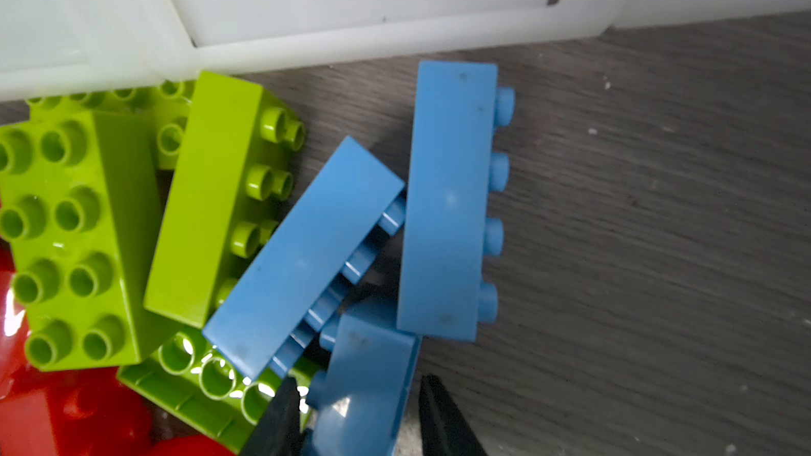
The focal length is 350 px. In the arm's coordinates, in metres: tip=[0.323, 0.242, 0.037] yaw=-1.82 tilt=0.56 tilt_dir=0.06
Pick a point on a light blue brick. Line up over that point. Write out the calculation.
Light blue brick: at (359, 397)
Spot straight below the gripper: (359, 392)
Error right in the picture ≈ 0.002 m
Error up in the picture ≈ 0.004 m
Picture right, in the arm's axes = (cos(yaw), sin(yaw)) = (cos(-1.82), sin(-1.82)) = (-0.247, -0.969)
Picture up, in the arm's axes = (-sin(yaw), cos(yaw)) = (0.969, -0.247)
Move = error right × picture right + error up × picture up = 0.002 × (-0.247, -0.969) + 0.004 × (0.969, -0.247) = (0.003, -0.003) m
Goal = tip + move = (0.323, 0.242) + (0.003, -0.003) = (0.326, 0.239) m
Length of the move = √(0.003² + (-0.003)²) = 0.004 m
Lined up before moving (within 0.02 m)? 0.004 < 0.02, so yes
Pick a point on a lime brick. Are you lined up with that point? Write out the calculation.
Lime brick: at (232, 179)
Spot straight below the gripper: (359, 392)
Error right in the picture ≈ -0.032 m
Error up in the picture ≈ 0.055 m
Picture right, in the arm's axes = (cos(yaw), sin(yaw)) = (cos(-1.82), sin(-1.82)) = (-0.247, -0.969)
Picture up, in the arm's axes = (-sin(yaw), cos(yaw)) = (0.969, -0.247)
Move = error right × picture right + error up × picture up = -0.032 × (-0.247, -0.969) + 0.055 × (0.969, -0.247) = (0.061, 0.017) m
Goal = tip + move = (0.323, 0.242) + (0.061, 0.017) = (0.384, 0.259) m
Length of the move = √(0.061² + 0.017²) = 0.063 m
Lined up (within 0.02 m)? 0.063 ≥ 0.02, so no
